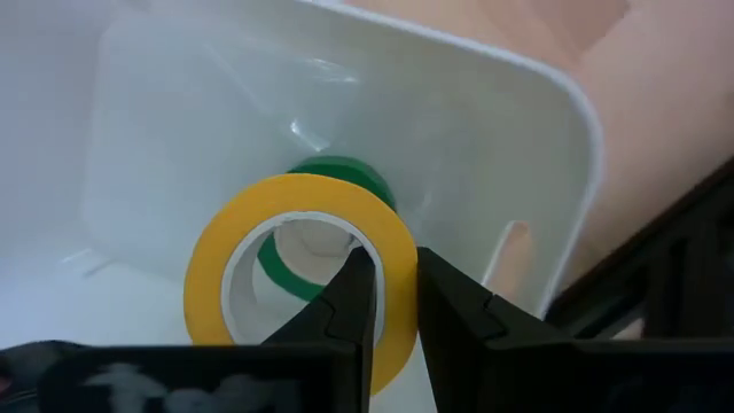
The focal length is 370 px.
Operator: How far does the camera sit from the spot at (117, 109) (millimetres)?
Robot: 177 millimetres
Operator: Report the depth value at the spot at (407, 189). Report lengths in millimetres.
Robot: 179 millimetres
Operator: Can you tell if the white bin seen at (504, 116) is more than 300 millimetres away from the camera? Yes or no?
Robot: no
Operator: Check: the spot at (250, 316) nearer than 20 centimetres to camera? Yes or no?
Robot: yes
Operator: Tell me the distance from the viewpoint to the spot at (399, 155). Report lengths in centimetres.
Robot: 17.5 centimetres
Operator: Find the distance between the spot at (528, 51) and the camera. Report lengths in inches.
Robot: 6.3 inches
